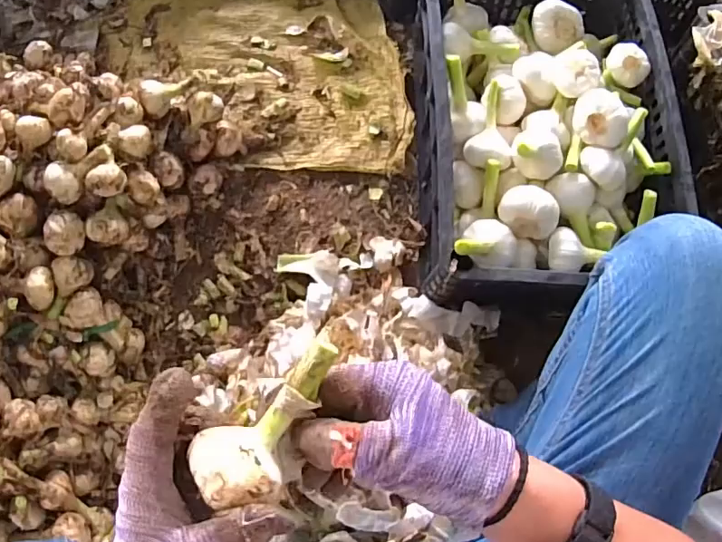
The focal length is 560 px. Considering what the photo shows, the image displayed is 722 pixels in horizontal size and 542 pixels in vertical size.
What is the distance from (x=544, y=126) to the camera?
58.4 cm

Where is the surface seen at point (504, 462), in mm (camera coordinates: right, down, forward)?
(74, 96, 263)

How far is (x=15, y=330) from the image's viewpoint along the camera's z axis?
64.2 centimetres

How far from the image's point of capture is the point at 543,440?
0.424 metres

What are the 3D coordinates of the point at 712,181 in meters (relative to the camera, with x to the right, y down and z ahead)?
(0.493, -0.126, 0.656)

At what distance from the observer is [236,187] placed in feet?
2.625

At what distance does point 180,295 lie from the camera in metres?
0.753

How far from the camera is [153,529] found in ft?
0.808

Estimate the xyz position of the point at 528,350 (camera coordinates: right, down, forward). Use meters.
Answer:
(0.233, 0.108, 0.739)

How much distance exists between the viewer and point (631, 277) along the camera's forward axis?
0.404 meters

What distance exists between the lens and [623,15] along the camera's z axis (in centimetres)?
66.4

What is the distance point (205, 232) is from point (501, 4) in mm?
544

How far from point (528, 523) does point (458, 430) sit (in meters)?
0.065

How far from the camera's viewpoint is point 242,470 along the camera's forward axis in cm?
25.5
